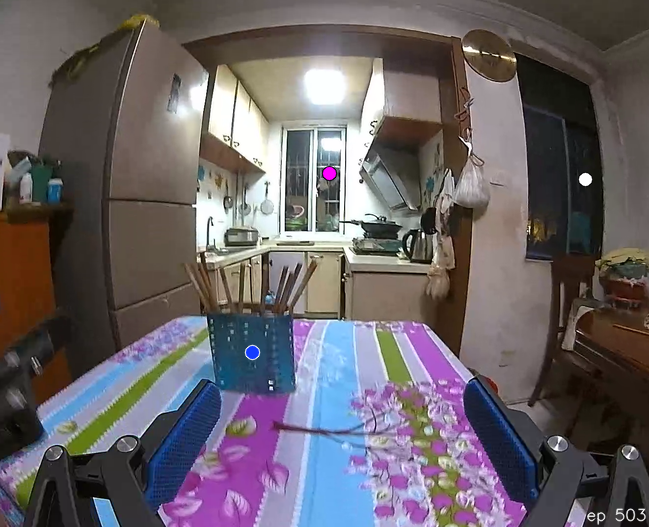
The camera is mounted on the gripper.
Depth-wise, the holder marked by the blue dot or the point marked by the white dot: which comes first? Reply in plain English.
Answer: The holder marked by the blue dot.
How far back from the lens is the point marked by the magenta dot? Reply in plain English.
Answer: 3.64 meters from the camera.
